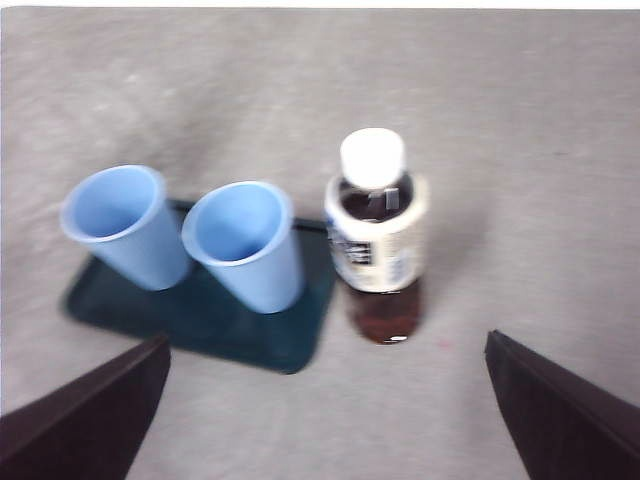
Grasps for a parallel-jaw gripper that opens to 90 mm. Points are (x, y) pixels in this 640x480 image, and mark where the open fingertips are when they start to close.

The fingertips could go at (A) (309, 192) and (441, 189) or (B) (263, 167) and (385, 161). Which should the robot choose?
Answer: A

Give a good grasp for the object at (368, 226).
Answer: [[309, 196], [441, 187]]

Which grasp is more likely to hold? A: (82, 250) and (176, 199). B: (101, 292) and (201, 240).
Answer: A

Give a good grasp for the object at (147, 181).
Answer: [[82, 250], [170, 191]]

